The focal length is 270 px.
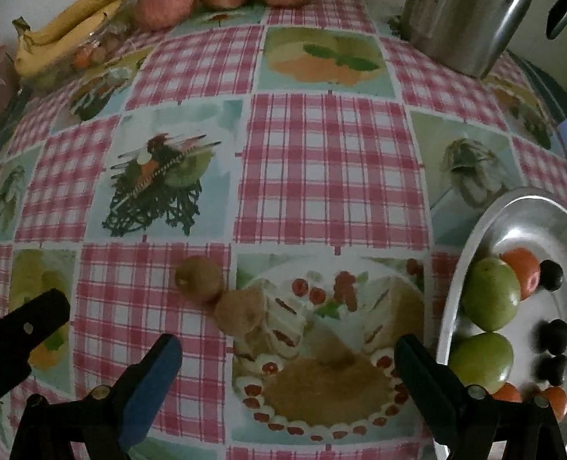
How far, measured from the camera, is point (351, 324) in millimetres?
137

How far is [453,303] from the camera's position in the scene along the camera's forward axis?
108mm

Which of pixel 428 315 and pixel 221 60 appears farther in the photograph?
pixel 221 60

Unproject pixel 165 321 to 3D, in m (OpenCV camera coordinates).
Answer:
(-0.071, 0.053, 0.141)

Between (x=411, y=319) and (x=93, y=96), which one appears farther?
(x=93, y=96)

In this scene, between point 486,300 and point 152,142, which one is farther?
point 152,142

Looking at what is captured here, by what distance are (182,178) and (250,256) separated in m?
0.07

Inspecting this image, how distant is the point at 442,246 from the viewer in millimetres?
149

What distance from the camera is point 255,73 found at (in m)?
0.20

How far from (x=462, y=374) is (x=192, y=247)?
0.554ft

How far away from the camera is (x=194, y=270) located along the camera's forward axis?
128 mm

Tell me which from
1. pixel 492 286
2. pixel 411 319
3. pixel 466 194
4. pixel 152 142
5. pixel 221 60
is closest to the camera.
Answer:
pixel 492 286

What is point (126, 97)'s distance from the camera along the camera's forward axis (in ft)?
0.67

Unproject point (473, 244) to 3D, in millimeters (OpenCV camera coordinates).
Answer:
(101, 5, 116)

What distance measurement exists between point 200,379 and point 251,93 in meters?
0.20

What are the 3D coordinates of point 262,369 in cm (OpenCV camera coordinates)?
(-1.2, 7.6, 13.1)

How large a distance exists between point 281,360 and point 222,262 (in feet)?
0.21

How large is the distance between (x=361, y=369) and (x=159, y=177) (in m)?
0.18

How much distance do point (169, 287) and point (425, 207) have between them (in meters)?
0.17

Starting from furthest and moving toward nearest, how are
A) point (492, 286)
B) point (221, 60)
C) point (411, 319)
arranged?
point (221, 60), point (411, 319), point (492, 286)

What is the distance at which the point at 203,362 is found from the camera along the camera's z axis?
0.13 meters

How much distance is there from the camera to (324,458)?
11.1cm

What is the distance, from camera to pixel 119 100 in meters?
0.20
